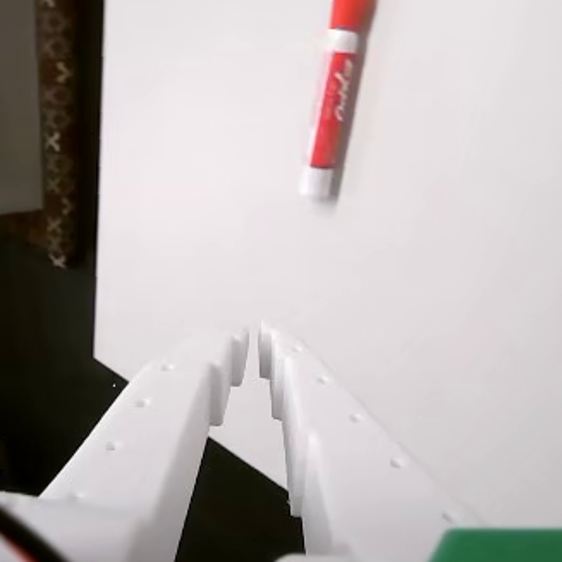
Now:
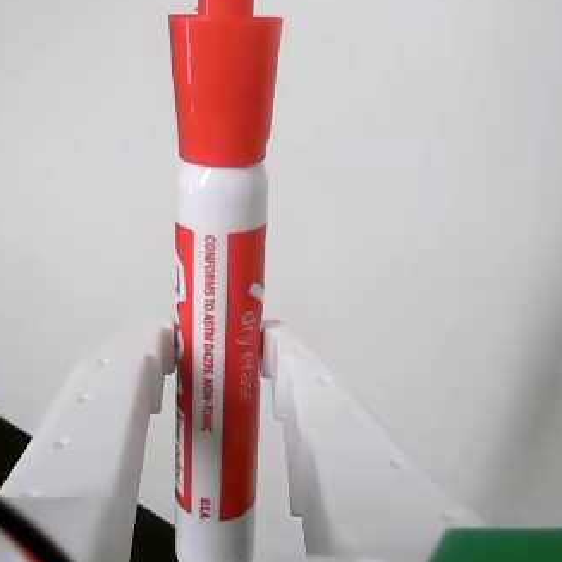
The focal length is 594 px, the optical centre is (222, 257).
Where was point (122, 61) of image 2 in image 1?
[213, 50]
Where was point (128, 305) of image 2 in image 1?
[217, 265]
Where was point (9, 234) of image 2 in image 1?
[124, 209]
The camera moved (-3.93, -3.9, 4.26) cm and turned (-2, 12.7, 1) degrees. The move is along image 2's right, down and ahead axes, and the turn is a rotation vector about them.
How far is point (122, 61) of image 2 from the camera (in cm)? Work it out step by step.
In image 1: (213, 50)
Lens distortion: small
Without the rotation = (213, 50) rotated by (2, -12.7, -1) degrees = (74, 21)
Shift in x = 74 - 122 = -48 px
Pixels from centre = 74 - 222 = -148 px
Depth = (focal length * move right - pixels from centre * move ahead) / shift = (594 * (-3.93) - (-148) * 4.26) / (-48) = (-2334.42 - (-630.48)) / (-48) = -1703.94 / (-48) = 35.5 cm
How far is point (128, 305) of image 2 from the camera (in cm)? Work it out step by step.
In image 1: (217, 265)
Lens distortion: small
Without the rotation = (217, 265) rotated by (2, -12.7, -1) degrees = (83, 245)
Shift in y = 245 - 305 = -60 px
Pixels from centre = 245 - 257 = -12 px
Depth = (focal length * move down - pixels from centre * move ahead) / shift = (594 * (-3.9) - (-12) * 4.26) / (-60) = (-2316.6 - (-51.12)) / (-60) = -2265.48 / (-60) = 37.8 cm
